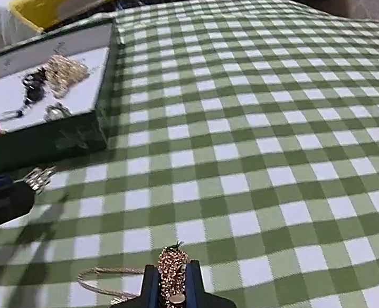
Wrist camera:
- camera-to-tray at pixel [79, 136] distance: 21 cm.
- camera-to-gold sparkly pendant at pixel [171, 287] distance: 12 cm.
- camera-to-spot at [123, 251] distance: 16 cm.
- camera-to-spot at [13, 70] distance: 37 cm.
- camera-to-spot at [55, 295] distance: 15 cm.
- camera-to-spot at [303, 50] distance: 32 cm.
- closer to camera (the spot at [209, 159] vs the spot at [256, 282]): The spot at [256, 282].
- depth of the spot at [266, 185]: 19 cm.
